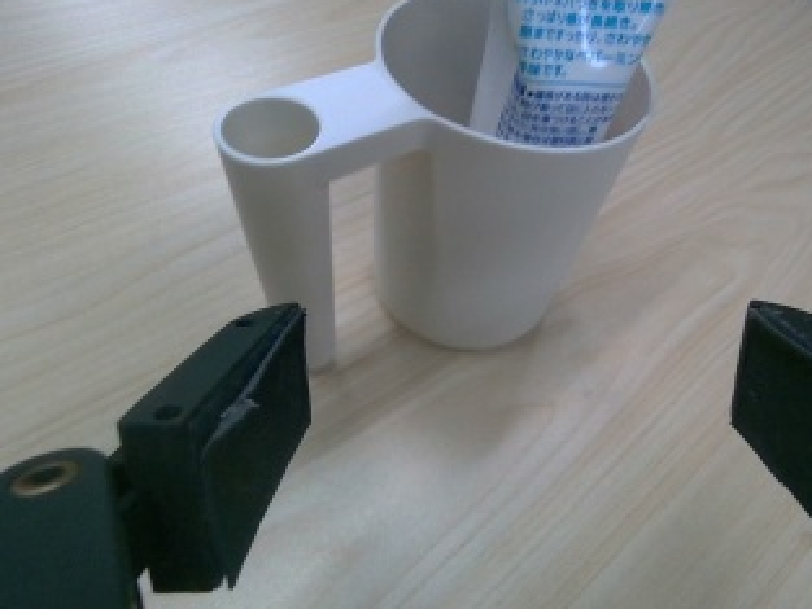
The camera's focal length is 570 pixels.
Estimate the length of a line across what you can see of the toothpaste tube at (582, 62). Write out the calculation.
Real span ≈ 3.5 cm
Edges: (486, 46), (635, 72)
Span in the image = √((635 − 486)² + (72 − 46)²) = 151 px
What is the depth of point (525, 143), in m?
0.132
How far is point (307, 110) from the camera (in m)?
0.121
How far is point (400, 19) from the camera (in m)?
0.153
